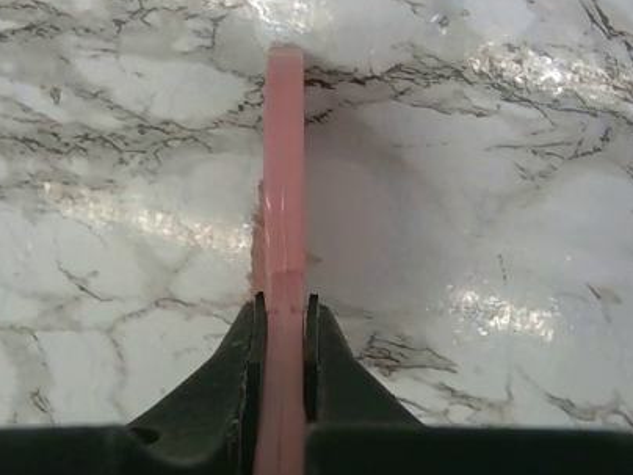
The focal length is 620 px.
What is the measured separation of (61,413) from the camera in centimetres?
30.6

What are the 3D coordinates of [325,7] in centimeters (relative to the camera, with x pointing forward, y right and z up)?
(23.6, 0.3, 8.8)

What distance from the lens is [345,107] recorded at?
24.4cm

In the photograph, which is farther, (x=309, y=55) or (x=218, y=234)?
(x=218, y=234)

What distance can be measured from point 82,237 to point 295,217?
0.17 metres

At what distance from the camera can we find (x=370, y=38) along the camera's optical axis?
0.774 feet

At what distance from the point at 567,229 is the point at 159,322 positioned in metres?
0.18

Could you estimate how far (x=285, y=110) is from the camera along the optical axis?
152mm

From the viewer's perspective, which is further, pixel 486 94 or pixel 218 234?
pixel 218 234

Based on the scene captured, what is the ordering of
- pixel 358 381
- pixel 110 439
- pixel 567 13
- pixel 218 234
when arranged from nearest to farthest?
pixel 110 439 → pixel 358 381 → pixel 567 13 → pixel 218 234

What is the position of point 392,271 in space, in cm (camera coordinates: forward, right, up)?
(25.8, 3.2, -1.4)

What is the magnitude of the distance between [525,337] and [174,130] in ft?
0.56

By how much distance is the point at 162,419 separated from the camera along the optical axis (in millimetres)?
79

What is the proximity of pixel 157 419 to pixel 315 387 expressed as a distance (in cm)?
2.4

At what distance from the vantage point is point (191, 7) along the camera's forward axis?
24.5 cm

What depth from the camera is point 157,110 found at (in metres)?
0.26

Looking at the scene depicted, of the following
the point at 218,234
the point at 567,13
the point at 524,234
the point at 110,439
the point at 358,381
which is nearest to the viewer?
the point at 110,439

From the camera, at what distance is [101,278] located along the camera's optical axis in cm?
28.2

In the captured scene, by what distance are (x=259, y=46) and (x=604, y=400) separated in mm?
203

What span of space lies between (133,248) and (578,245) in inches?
7.41

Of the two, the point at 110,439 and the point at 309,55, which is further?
the point at 309,55

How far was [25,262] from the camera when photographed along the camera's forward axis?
0.29 meters

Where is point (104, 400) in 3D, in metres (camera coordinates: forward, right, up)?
(0.299, -0.104, -0.079)
